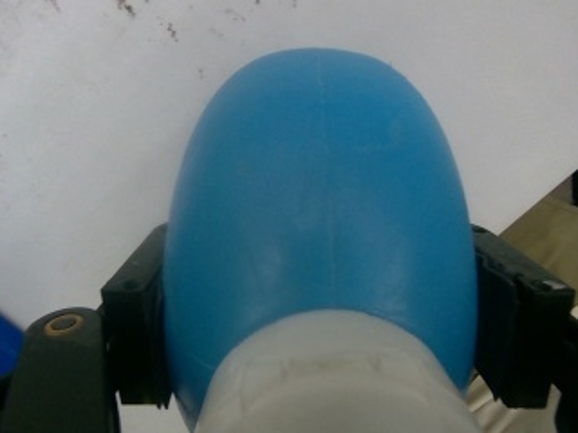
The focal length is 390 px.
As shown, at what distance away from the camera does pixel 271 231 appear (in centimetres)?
7.2

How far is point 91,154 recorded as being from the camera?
0.21 metres

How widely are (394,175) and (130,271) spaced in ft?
0.19

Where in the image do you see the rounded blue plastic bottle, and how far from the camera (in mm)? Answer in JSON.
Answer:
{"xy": [320, 224], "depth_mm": 71}

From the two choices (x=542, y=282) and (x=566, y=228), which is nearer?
(x=542, y=282)

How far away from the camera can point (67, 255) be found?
0.750 feet

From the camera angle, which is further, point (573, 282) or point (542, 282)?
point (573, 282)

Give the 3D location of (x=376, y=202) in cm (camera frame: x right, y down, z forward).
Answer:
(1.6, -0.3, 7.3)

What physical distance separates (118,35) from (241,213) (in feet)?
0.57

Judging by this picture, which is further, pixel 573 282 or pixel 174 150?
pixel 573 282

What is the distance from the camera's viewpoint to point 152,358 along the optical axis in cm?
7.6

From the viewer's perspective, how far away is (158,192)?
22.0 centimetres

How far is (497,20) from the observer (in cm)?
19.9

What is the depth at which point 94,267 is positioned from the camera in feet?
0.76

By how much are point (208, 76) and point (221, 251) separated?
156 mm

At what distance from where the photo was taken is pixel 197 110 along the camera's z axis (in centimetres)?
20.8

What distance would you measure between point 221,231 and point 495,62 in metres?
0.20

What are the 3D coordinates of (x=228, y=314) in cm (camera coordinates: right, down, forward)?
(-1.1, 1.8, 7.0)
